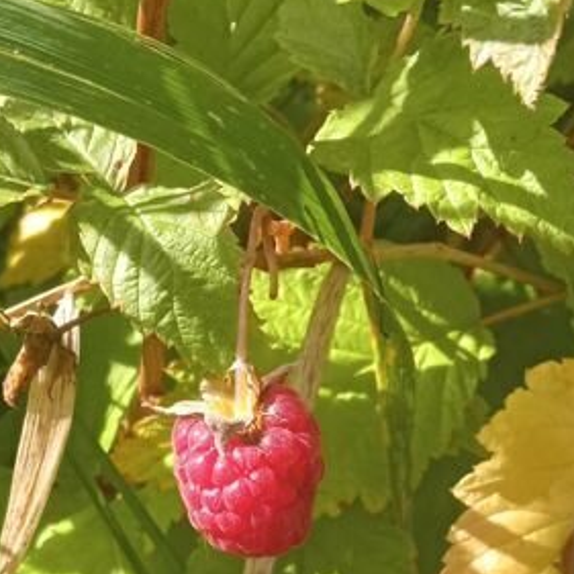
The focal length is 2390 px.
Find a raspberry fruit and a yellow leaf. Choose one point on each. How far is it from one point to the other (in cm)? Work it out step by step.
Raspberry fruit: pixel (250, 466), depth ≈ 24.8 cm
Yellow leaf: pixel (552, 499), depth ≈ 27.2 cm
Difference across the image ≈ 3.5 cm
Depth difference = 27.2 − 24.8 = 2.4 cm
Total distance = √(difference across the image² + depth difference²) = √(3.5² + 2.4²) = 4.2 cm
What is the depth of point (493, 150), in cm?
25.8
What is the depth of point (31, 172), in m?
0.27
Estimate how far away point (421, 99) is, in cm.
26.4
